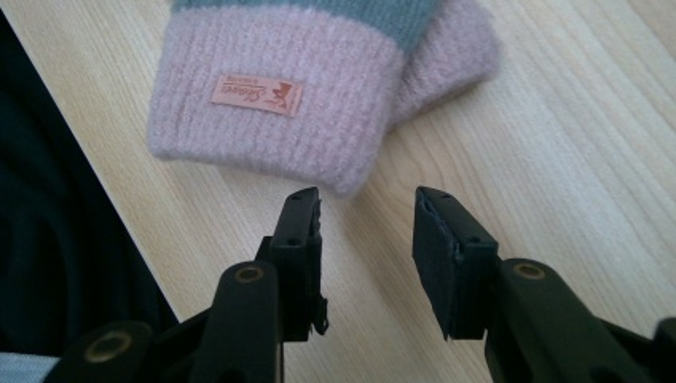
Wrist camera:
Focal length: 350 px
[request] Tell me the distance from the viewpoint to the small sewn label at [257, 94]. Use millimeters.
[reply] 106 millimeters
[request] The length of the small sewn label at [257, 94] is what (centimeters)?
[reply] 2.7 centimeters
